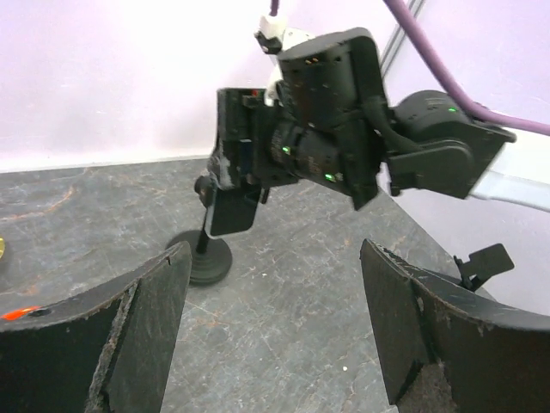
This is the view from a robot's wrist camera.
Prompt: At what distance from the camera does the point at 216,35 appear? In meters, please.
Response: That's 0.661 meters.

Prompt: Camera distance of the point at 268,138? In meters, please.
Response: It's 0.328 meters away.

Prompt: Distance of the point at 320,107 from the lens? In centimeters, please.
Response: That's 24.0 centimeters.

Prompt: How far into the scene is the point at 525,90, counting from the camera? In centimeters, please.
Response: The camera is 70.1 centimeters from the point at 525,90.

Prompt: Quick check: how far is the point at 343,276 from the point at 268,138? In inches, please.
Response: Roughly 16.5 inches in a straight line.

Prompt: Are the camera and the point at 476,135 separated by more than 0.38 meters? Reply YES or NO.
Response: NO

